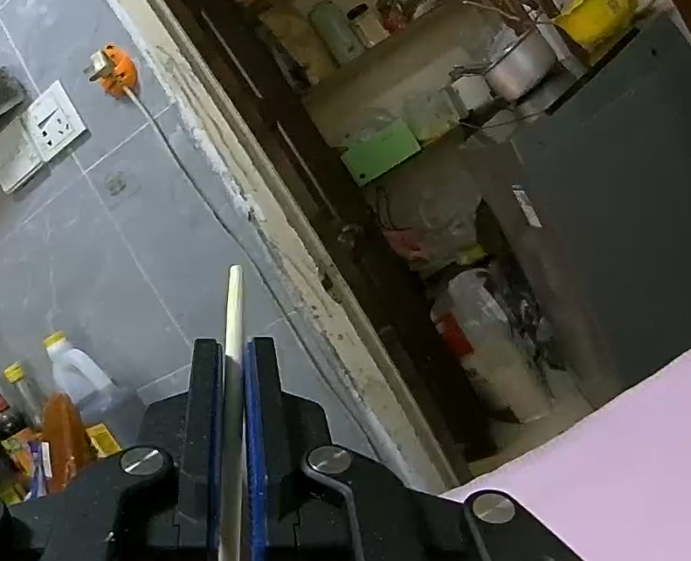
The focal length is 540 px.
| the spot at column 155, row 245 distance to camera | 66.3 cm |
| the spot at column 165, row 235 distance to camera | 65.9 cm |
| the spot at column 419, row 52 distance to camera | 182.4 cm |
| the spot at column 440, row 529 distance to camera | 7.5 cm |
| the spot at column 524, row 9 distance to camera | 159.5 cm |
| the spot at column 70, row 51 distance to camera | 60.3 cm |
